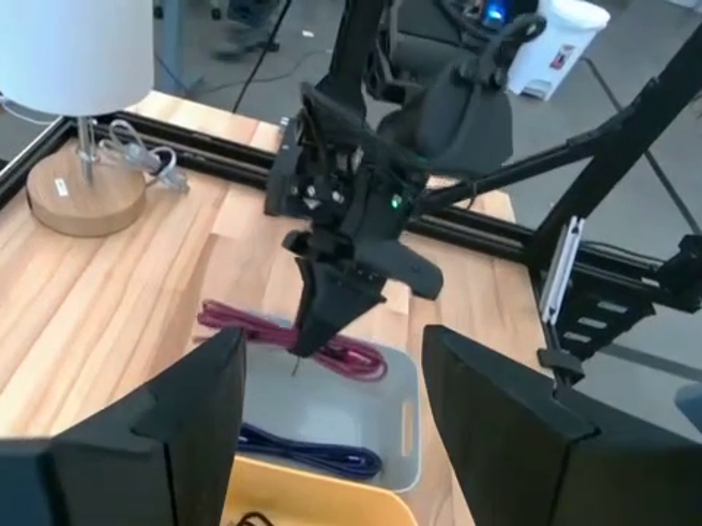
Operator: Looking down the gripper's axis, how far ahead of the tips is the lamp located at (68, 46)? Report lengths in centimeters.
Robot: Approximately 35.8 cm.
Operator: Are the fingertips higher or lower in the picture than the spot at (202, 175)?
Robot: Lower.
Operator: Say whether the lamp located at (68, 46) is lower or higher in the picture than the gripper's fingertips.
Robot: Higher.
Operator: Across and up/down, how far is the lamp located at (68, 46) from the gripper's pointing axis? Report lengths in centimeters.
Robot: Left 21.1 cm; up 9.8 cm.
